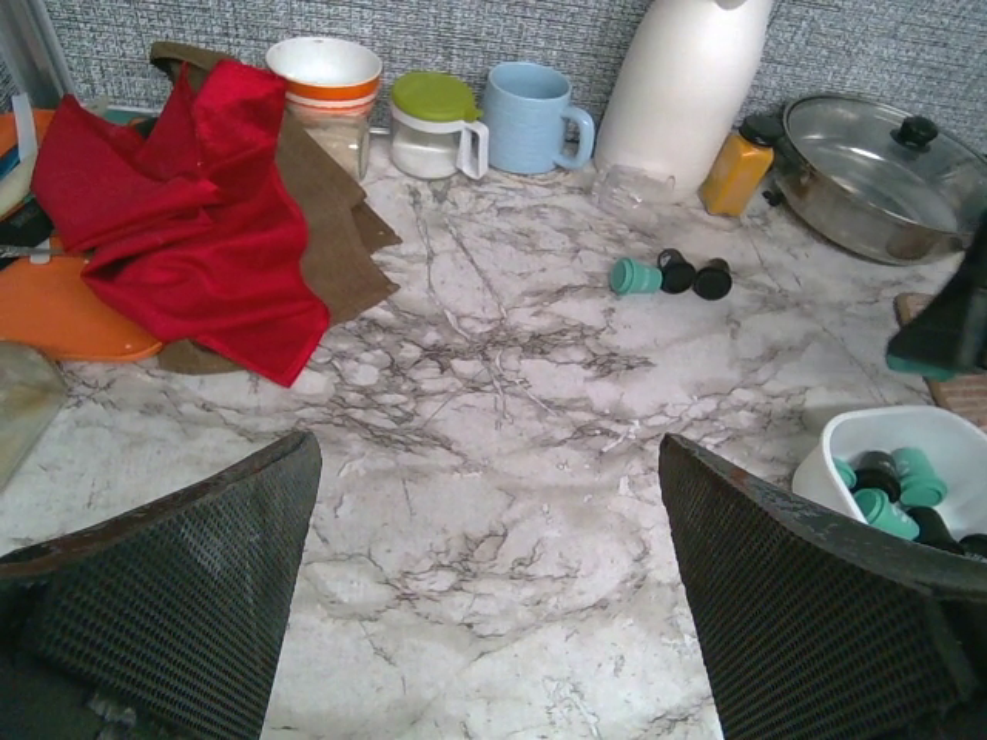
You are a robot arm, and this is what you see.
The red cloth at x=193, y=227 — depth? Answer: Measured from the camera, the red cloth is 0.473 m away.
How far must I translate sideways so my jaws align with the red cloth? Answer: Measured sideways from the fingers, the position of the red cloth is 0.230 m to the left.
